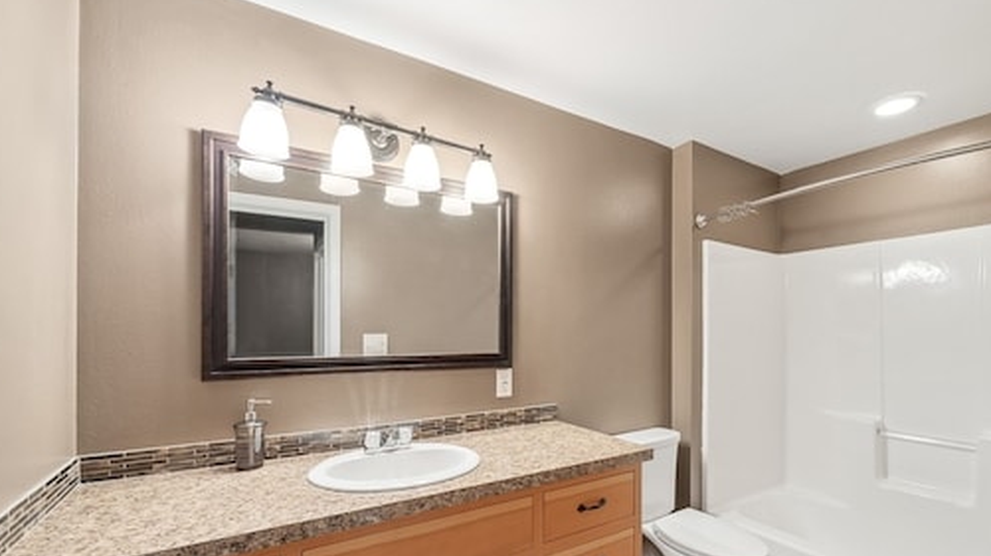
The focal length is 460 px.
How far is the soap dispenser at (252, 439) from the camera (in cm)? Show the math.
Endpoints: (253, 397), (246, 471)
True span ≈ 20.6 cm
Apparent span = √((253 - 246)² + (471 - 397)²) = 74 px
Distance from the camera = focal length × true span / apparent span = 460 × 20.6 / 74 = 128.1 cm
